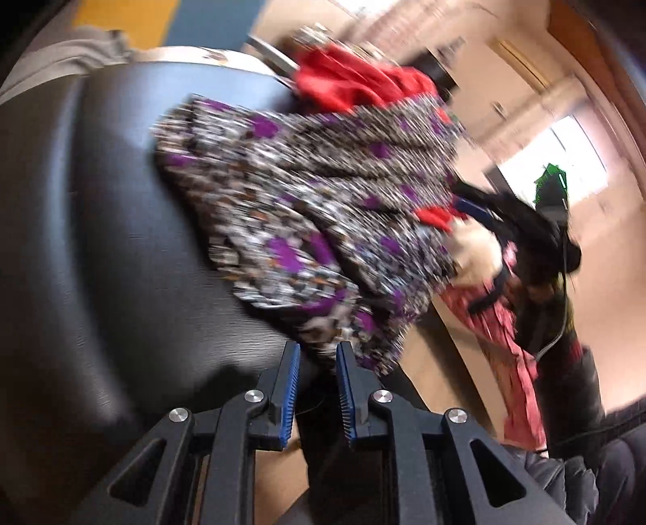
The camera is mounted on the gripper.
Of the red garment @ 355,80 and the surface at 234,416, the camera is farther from the red garment @ 355,80.
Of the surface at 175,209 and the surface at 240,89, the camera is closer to the surface at 175,209.
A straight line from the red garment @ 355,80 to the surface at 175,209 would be 40.6 centimetres long.
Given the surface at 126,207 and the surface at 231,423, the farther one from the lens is the surface at 126,207.
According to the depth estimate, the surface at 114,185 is 14.9 centimetres from the camera.
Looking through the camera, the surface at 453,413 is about 6.4 centimetres away.
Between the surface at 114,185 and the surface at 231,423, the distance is 21.4 centimetres.
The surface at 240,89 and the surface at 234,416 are 47.6 centimetres apart.
